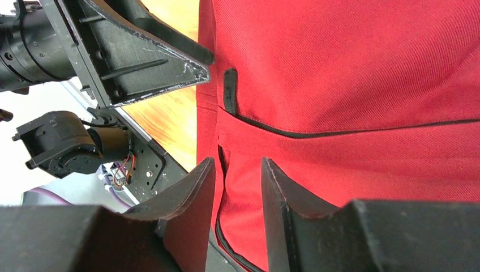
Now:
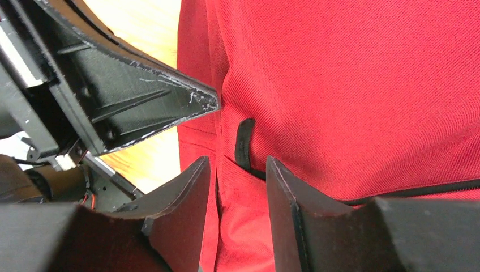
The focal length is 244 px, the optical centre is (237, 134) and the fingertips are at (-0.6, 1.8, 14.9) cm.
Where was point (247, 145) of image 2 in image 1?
[233, 94]
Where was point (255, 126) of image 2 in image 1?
[238, 76]
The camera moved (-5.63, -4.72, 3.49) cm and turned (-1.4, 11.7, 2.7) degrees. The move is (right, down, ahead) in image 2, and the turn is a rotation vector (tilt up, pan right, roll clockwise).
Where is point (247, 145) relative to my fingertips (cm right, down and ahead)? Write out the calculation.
Match in image 1: (233, 94)
Lens distortion: small
Corrected for the turn = (233, 94) rotated by (1.4, -11.7, -2.7) degrees = (180, 88)
Parallax in x = 180 - 247 = -67 px
Pixels from centre = 180 - 237 = -57 px
Depth = (focal length * move right - pixels from centre * move ahead) / parallax = (244 * (-5.63) - (-57) * 3.49) / (-67) = (-1373.72 - (-198.93)) / (-67) = -1174.79 / (-67) = 17.5 cm
Right of the camera = (x - centre x) * depth / focal length = (247 - 237) * 17.5 / 244 = 0.7 cm
Down from the camera = (y - centre y) * depth / focal length = (145 - 134) * 17.5 / 244 = 0.8 cm
From the fingertips = (right, down, depth) - fingertips = (0.7, 0.8, 17.5) - (-0.6, 1.8, 14.9) = (1.3, -1.0, 2.6) cm
Between the fingers? no
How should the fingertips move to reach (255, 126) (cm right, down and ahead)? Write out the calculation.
Match in image 1: (238, 76)
Lens distortion: small
Corrected for the turn = (238, 76) rotated by (1.4, -11.7, -2.7) degrees = (184, 70)
Parallax in x = 184 - 255 = -71 px
Pixels from centre = 184 - 237 = -53 px
Depth = (focal length * move right - pixels from centre * move ahead) / parallax = (244 * (-5.63) - (-53) * 3.49) / (-71) = (-1373.72 - (-184.97)) / (-71) = -1188.75 / (-71) = 16.7 cm
Right of the camera = (x - centre x) * depth / focal length = (255 - 237) * 16.7 / 244 = 1.2 cm
Down from the camera = (y - centre y) * depth / focal length = (126 - 134) * 16.7 / 244 = -0.5 cm
From the fingertips = (right, down, depth) - fingertips = (1.2, -0.5, 16.7) - (-0.6, 1.8, 14.9) = (1.8, -2.3, 1.8) cm
Between the fingers? no
